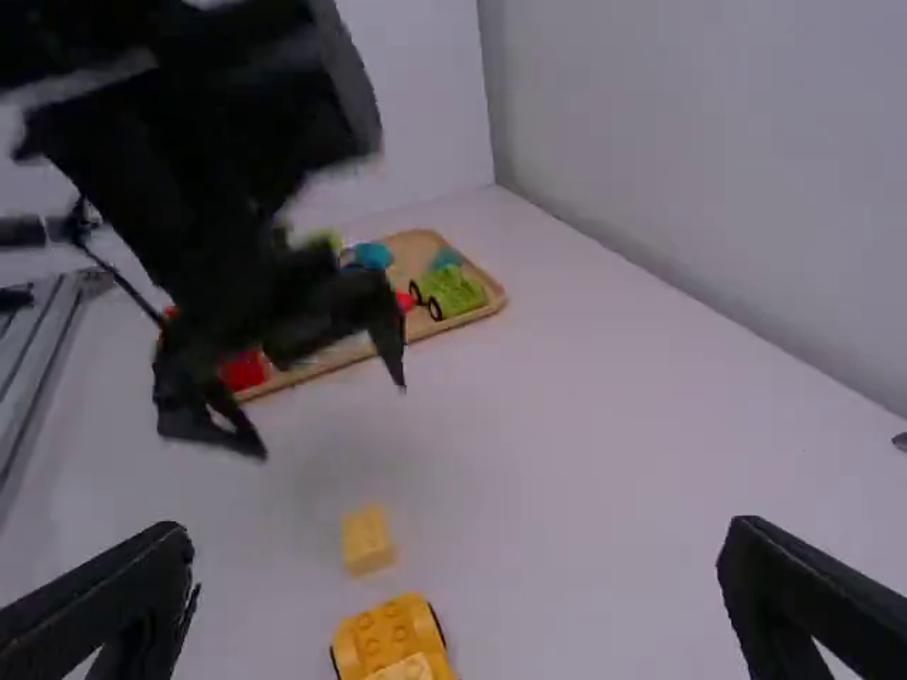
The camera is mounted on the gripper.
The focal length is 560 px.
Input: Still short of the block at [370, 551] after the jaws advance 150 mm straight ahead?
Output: yes
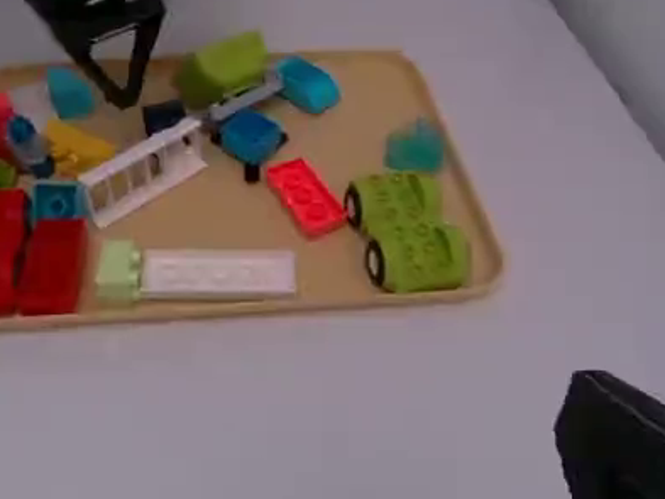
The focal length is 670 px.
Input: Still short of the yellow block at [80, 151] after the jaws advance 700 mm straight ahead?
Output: no
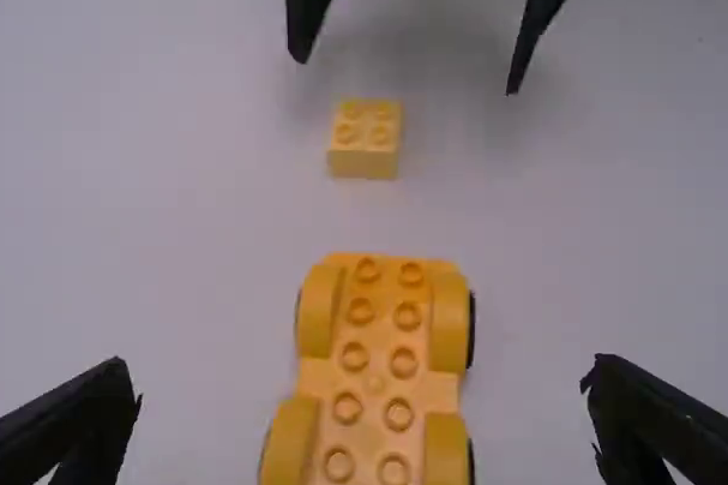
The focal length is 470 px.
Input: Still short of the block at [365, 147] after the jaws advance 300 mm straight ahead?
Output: no
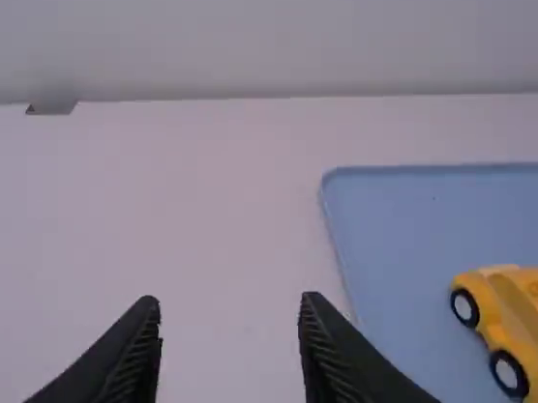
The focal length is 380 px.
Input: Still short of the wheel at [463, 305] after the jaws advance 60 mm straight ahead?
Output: yes
